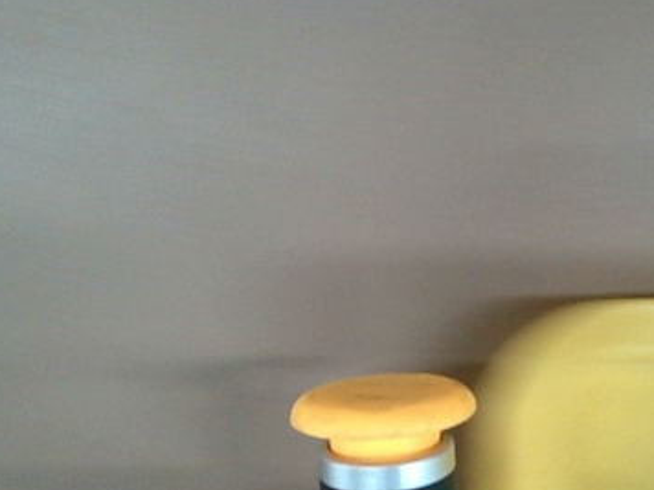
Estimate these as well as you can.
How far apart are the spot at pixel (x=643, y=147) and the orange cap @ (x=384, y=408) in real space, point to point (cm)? approximately 11.9 centimeters
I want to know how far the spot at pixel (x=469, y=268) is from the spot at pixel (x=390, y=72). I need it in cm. approximately 6.0 centimeters
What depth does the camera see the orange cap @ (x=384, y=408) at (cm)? approximately 14.1 centimeters
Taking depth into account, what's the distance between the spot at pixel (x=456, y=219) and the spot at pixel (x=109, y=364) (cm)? approximately 11.0 centimeters
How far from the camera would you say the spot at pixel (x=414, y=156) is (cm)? approximately 20.7 centimeters
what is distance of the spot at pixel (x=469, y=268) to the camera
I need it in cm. approximately 20.6 centimeters
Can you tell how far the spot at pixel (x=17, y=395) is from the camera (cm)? approximately 21.9 centimeters
